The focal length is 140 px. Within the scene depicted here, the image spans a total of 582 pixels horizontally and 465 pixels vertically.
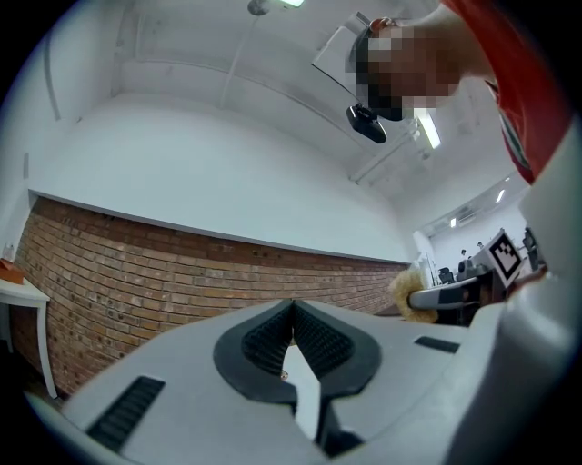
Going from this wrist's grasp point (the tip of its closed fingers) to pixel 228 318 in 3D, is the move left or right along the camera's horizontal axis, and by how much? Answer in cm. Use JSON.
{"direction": "left", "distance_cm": 4.6}

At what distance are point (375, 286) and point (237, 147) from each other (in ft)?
7.622

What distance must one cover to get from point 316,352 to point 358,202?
2237 millimetres

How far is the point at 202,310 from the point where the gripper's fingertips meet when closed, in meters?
0.883

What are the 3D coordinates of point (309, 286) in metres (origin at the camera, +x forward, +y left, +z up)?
(1.127, -0.152, -0.463)

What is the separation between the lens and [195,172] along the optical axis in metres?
0.851

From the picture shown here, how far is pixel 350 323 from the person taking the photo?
6.1 centimetres

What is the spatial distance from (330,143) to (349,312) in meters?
2.534

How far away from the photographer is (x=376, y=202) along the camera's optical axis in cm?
246.0

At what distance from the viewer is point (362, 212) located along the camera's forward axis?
1932 mm

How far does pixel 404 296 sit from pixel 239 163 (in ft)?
4.361

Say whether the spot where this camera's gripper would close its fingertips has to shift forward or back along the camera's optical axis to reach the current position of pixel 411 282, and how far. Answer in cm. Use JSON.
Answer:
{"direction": "forward", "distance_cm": 3.8}

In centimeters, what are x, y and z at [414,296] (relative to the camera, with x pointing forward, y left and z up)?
(14.0, -16.6, -8.7)

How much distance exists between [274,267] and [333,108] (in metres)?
2.342

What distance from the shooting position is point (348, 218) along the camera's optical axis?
162.9 cm

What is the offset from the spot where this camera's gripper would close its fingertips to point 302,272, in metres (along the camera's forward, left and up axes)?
(1.039, -0.081, -0.292)

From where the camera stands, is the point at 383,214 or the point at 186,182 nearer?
the point at 186,182

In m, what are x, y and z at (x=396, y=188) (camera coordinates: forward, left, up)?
(2.893, -2.653, 1.126)

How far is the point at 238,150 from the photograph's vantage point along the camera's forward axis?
1.158m

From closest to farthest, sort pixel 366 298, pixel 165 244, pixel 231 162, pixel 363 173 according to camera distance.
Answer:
pixel 165 244 → pixel 231 162 → pixel 366 298 → pixel 363 173

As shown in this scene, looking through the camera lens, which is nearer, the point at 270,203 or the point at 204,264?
the point at 204,264

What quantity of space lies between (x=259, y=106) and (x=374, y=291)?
2900mm

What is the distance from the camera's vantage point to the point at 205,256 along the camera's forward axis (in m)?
0.814

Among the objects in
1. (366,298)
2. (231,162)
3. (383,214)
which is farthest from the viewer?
(383,214)

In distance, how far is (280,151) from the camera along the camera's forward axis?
149.2cm

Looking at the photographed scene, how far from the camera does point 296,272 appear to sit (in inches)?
44.00

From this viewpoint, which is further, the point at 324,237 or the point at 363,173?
the point at 363,173
